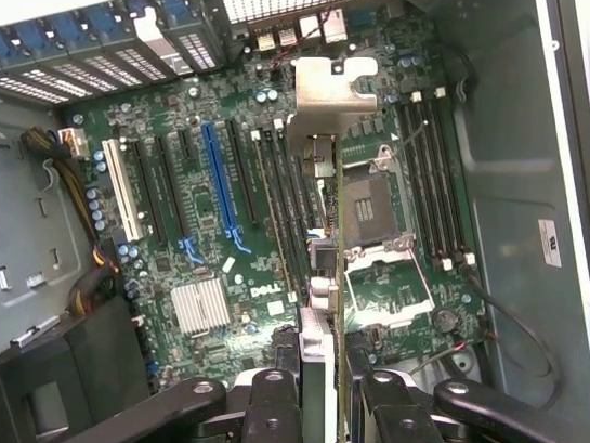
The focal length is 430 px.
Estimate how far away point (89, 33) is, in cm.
24.4
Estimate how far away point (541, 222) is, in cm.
27.2
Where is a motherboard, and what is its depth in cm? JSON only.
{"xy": [207, 206], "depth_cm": 36.7}
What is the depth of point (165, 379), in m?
0.379
